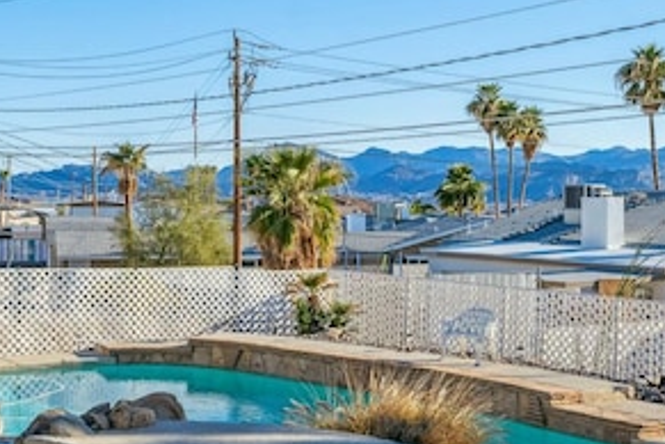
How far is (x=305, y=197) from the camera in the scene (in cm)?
2449

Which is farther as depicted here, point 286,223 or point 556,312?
point 286,223

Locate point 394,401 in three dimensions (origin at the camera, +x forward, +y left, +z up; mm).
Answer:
(10750, -625, -1849)

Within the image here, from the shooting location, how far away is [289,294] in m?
21.5

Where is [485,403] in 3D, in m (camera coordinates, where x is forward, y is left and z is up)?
(13.86, -2.00, -2.40)

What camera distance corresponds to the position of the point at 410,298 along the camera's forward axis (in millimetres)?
19033

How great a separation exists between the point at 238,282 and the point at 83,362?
3.82 metres

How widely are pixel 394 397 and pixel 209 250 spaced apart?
60.9ft

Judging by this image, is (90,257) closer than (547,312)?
No

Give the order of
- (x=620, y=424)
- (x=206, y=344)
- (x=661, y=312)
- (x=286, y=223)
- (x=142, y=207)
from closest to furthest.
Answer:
1. (x=620, y=424)
2. (x=661, y=312)
3. (x=206, y=344)
4. (x=286, y=223)
5. (x=142, y=207)

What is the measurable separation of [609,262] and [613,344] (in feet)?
24.0

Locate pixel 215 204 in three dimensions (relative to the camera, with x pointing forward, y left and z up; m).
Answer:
(30.62, 3.48, 0.50)

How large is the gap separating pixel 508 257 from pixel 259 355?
8.13 metres

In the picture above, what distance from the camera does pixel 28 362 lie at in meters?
18.4

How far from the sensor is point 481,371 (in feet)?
48.9

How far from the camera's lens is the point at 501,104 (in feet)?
166

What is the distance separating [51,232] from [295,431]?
27160mm

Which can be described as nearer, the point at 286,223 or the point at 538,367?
the point at 538,367

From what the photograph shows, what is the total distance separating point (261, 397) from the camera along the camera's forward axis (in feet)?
54.8

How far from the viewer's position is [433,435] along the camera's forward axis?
10157 mm

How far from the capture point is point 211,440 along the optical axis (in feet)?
31.2

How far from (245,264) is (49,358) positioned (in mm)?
17435

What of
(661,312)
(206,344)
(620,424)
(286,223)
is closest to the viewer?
(620,424)
